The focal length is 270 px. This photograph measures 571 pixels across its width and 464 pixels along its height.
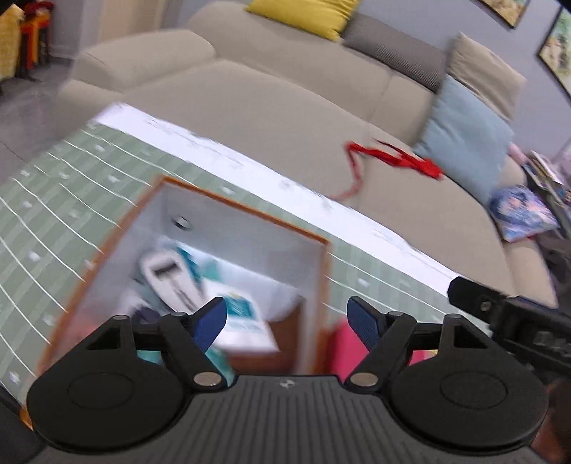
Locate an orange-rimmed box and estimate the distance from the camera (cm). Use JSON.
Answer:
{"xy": [249, 211], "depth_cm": 28.2}

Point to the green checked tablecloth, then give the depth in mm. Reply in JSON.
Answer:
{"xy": [71, 186], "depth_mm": 327}

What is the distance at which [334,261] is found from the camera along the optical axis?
1.428 ft

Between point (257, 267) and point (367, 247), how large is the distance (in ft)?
0.770

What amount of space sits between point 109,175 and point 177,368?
1.405ft

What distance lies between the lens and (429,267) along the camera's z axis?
525 mm

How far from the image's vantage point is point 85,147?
38.3 cm

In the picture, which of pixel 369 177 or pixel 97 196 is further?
pixel 369 177

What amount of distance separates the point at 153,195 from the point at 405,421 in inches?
11.22

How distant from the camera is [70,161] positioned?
1.155 ft

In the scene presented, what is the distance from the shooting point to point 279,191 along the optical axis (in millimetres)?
492

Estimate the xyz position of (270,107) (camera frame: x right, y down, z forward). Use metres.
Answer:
(-0.046, -0.378, 0.711)

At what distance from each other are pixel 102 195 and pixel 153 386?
401 mm

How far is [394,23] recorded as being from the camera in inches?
33.20

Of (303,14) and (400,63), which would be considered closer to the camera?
(303,14)

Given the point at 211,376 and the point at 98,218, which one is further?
the point at 98,218

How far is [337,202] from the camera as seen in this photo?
55.8cm

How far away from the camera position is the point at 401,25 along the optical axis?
839mm

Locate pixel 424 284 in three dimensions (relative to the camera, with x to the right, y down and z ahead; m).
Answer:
(0.279, 0.094, 0.484)
